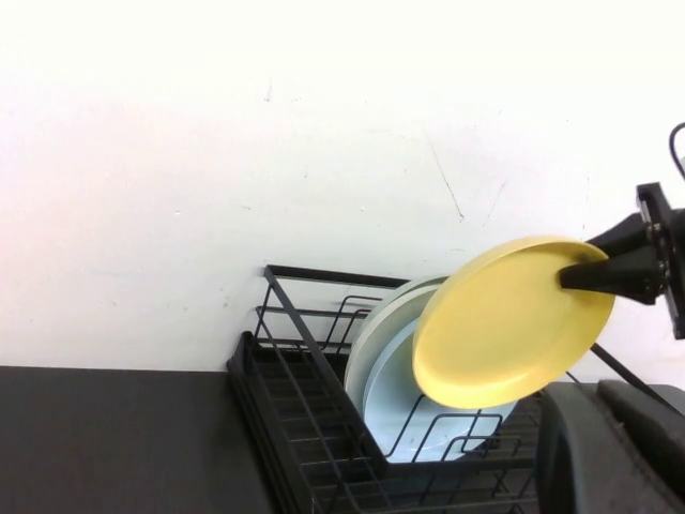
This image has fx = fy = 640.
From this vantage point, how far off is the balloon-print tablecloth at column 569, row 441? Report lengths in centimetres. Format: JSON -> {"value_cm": null}
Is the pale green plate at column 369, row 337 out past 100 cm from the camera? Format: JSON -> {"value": false}
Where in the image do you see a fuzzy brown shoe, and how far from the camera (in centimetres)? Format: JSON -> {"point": null, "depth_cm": null}
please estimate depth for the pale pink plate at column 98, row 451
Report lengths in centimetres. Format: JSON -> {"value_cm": null}
